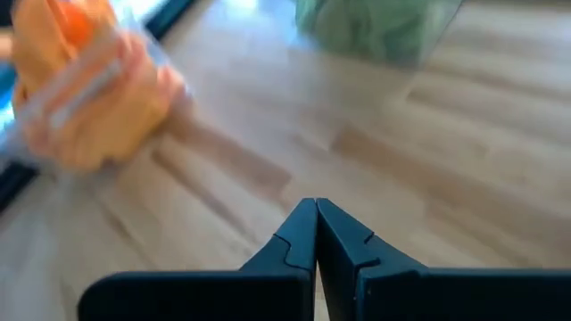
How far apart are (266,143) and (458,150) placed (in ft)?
0.700

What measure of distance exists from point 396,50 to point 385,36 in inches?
0.91

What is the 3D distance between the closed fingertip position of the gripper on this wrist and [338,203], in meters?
0.194

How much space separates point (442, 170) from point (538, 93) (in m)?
0.120

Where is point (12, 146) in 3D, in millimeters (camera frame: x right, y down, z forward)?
(-329, -18, 338)

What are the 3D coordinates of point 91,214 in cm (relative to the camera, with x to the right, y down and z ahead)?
(-29.7, 7.8, 42.6)

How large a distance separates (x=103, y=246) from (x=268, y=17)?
436 mm

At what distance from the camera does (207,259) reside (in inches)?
12.64

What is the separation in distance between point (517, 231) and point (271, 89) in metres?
0.318

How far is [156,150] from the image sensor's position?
0.441 metres

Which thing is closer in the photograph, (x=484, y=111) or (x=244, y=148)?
(x=484, y=111)

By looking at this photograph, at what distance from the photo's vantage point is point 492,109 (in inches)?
11.21

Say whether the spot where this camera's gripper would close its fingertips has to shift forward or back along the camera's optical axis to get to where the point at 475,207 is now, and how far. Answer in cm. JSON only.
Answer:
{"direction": "forward", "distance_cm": 14.2}

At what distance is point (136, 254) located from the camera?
0.361 meters

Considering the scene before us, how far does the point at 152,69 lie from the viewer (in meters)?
0.413

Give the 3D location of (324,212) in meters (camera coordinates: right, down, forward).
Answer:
(0.010, 0.016, 0.091)

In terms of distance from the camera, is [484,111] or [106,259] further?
[106,259]

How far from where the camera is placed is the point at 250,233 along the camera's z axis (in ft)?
1.042

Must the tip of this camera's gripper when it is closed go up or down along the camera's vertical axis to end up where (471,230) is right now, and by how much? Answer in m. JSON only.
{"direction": "down", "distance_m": 0.040}

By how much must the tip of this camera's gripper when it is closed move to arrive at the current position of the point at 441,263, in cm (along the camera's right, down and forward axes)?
(11.4, 6.7, 13.1)

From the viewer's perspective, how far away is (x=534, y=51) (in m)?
0.296

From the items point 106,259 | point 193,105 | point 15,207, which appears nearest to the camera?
point 106,259

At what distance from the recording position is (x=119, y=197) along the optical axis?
421mm

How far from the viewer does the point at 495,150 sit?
0.874 feet

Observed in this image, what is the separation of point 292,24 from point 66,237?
0.471m

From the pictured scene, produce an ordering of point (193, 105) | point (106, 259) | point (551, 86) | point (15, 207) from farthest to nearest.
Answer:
point (15, 207)
point (193, 105)
point (106, 259)
point (551, 86)
